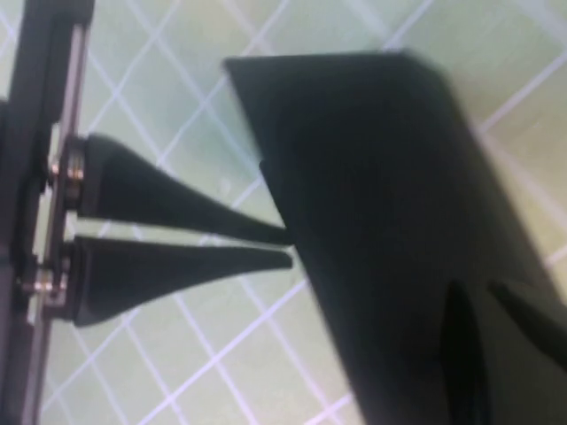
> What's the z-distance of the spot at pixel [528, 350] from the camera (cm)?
8.7
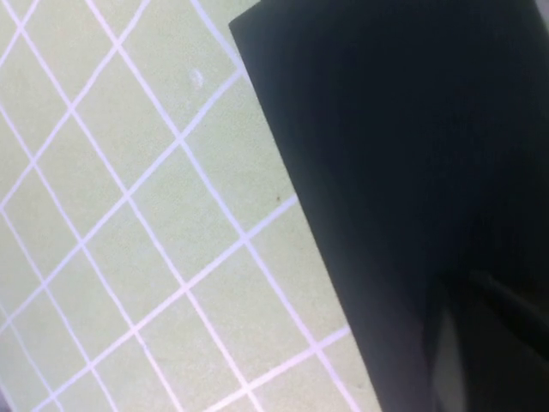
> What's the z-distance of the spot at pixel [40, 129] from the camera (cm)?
24.4
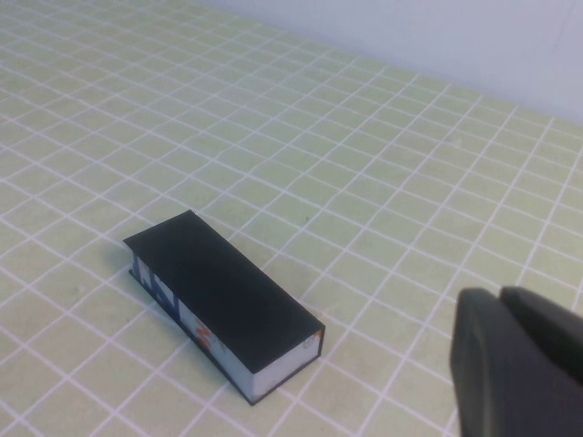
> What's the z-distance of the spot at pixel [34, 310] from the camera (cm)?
44.1
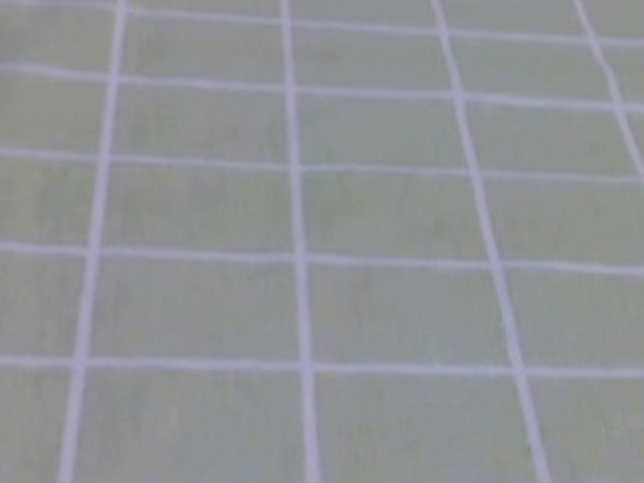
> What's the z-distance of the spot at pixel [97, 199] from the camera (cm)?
36.8
